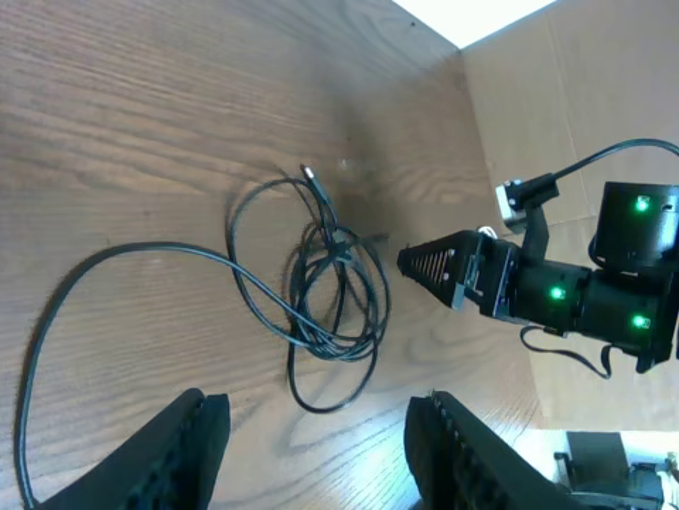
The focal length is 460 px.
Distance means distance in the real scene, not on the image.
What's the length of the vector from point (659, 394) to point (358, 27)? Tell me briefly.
Somewhere around 80.4 cm.
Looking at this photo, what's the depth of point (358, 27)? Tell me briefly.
The camera is 66.4 cm from point (358, 27).
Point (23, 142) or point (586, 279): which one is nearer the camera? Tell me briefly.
Point (23, 142), it seems.
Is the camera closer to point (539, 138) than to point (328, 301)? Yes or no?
no
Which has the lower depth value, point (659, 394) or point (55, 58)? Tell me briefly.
Point (55, 58) is closer to the camera.
